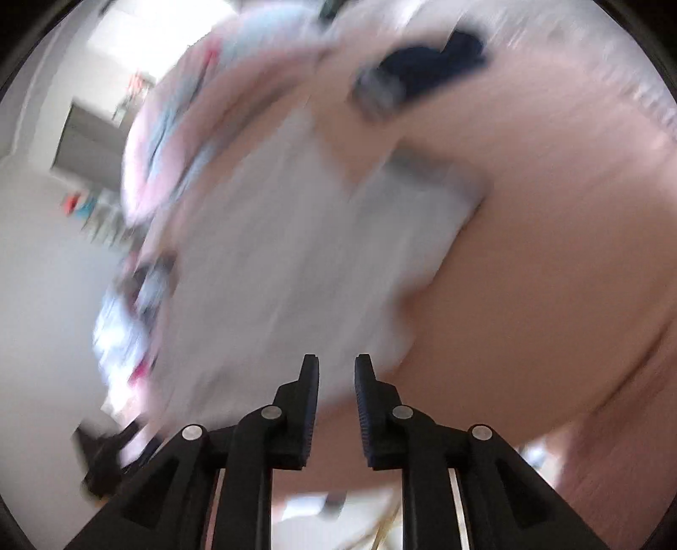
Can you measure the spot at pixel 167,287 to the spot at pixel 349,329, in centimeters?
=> 51
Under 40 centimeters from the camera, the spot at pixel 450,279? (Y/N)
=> Y
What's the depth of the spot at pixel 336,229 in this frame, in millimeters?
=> 237
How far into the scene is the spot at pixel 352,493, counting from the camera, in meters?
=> 0.15
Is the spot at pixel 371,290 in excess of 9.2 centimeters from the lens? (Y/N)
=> Y
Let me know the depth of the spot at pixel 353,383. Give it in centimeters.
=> 18
